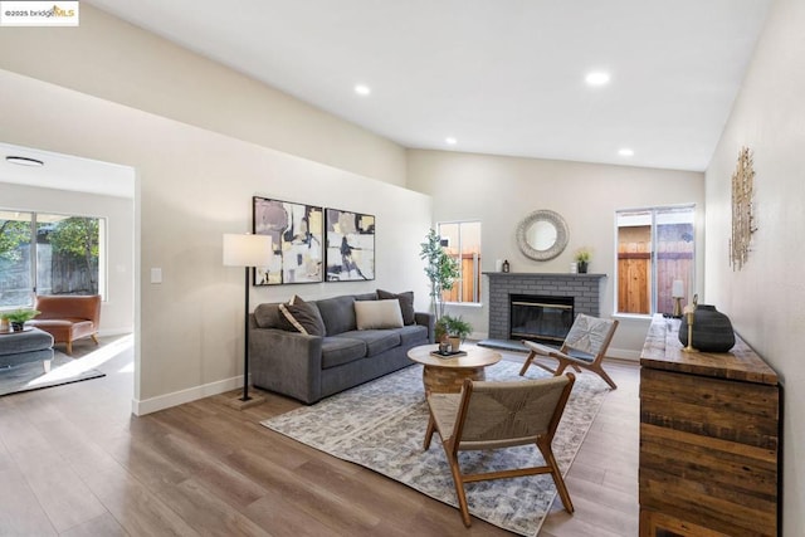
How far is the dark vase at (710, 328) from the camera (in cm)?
190.9
